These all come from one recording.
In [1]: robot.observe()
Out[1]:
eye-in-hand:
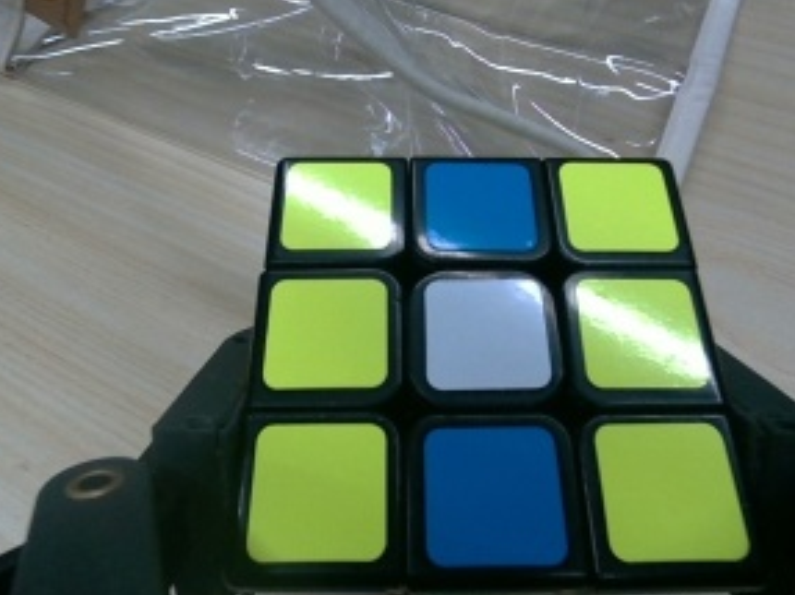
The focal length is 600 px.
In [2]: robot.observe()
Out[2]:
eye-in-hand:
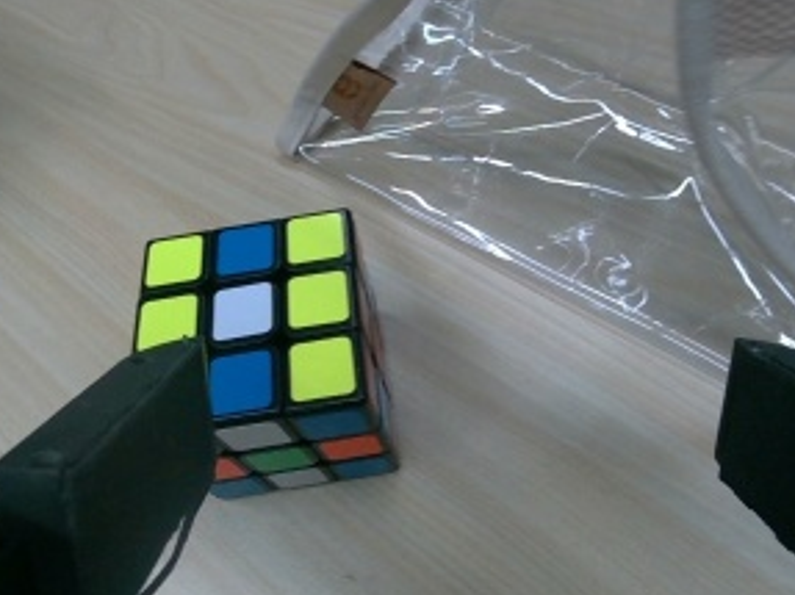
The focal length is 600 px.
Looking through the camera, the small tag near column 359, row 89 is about 222 mm away.
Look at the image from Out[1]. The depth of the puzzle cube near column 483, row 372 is 64 mm.
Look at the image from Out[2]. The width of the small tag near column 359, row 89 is 16 mm.
